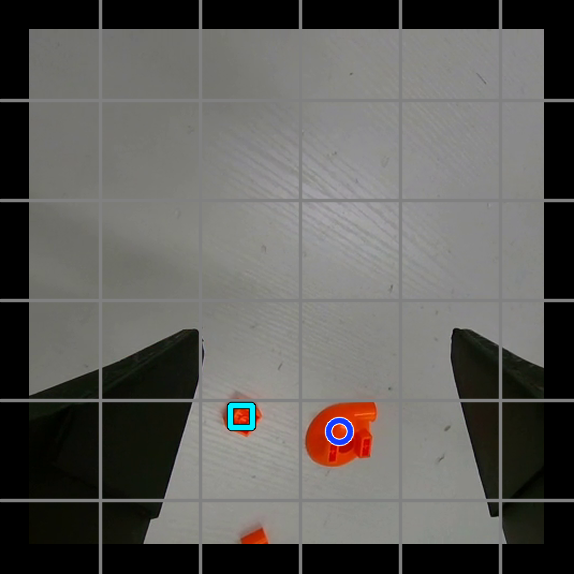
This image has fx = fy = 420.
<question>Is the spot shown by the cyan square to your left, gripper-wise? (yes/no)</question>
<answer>Yes</answer>
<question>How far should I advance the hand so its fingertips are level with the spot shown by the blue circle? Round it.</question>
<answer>0.02 metres</answer>
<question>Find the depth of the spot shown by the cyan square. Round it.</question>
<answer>0.25 metres</answer>
